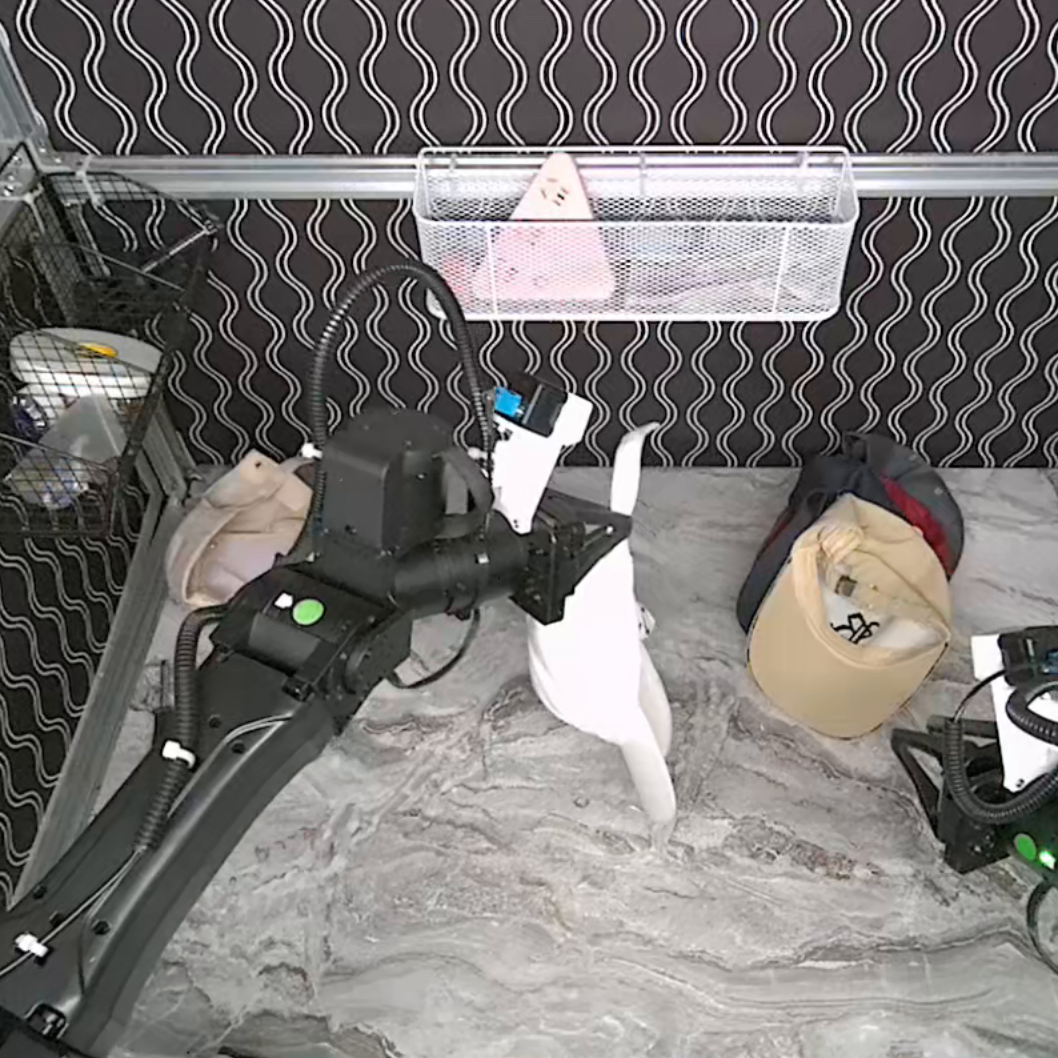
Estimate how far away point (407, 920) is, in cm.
88.6
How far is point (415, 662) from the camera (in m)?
1.053
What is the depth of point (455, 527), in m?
0.602
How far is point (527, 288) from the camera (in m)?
0.912
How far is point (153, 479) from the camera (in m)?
1.223
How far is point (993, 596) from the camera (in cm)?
111.9
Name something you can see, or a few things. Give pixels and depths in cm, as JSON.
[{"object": "aluminium back crossbar", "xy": [64, 173], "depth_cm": 92.9}, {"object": "pink triangle card", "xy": [524, 263], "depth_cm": 89.3}, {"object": "black wire basket", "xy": [49, 364], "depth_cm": 81.1}]
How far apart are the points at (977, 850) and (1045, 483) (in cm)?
77.1
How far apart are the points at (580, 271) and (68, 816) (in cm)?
73.6
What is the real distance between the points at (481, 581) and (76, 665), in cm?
67.2
